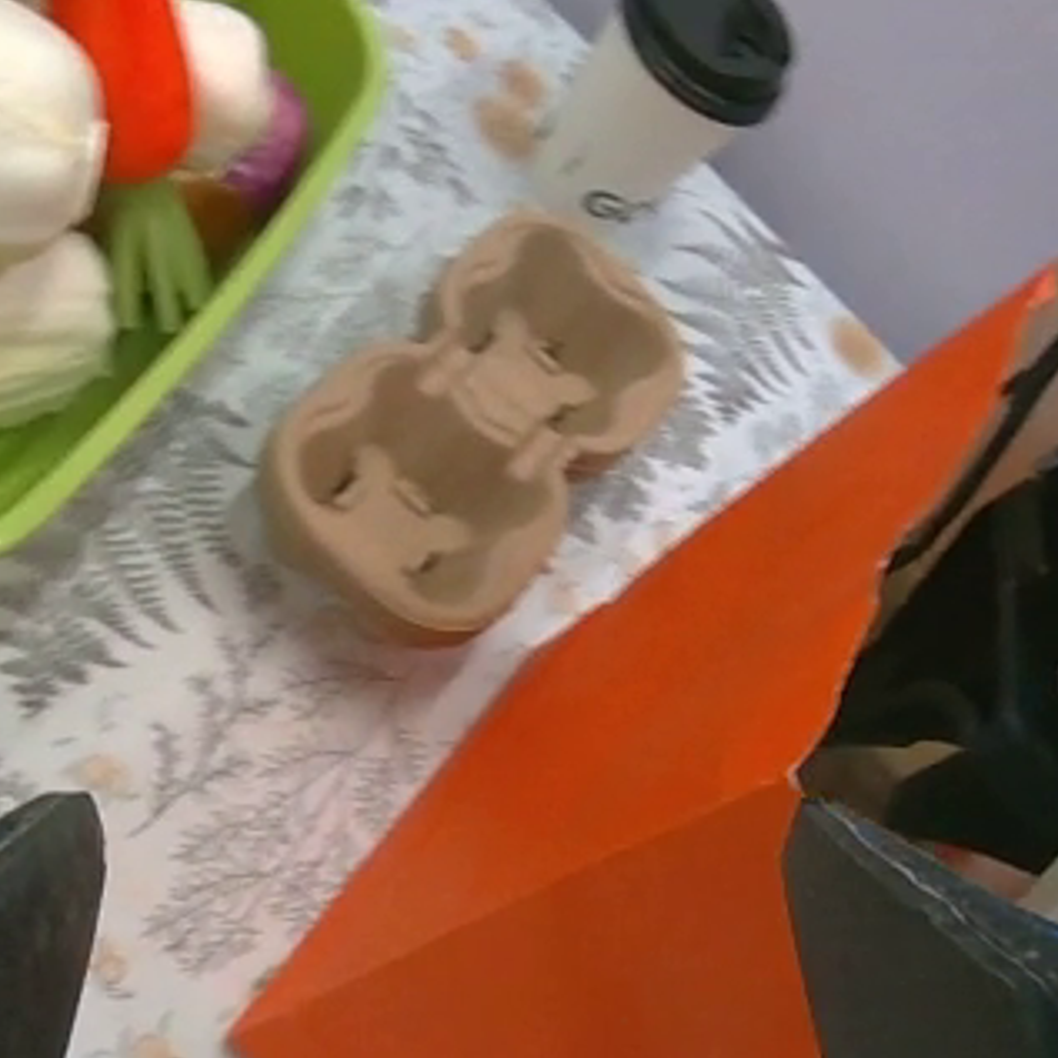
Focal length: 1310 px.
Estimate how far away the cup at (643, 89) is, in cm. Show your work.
True span ≈ 7.7 cm
Edges: (586, 60), (732, 135)
Span in pixels = √((732 − 586)² + (135 − 60)²) = 164 px
Distance = focal length × true span ÷ span in pixels = 1310 × 7.7 ÷ 164 = 61.5 cm
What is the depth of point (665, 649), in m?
0.35
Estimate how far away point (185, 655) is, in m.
0.47
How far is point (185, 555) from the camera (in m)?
0.49
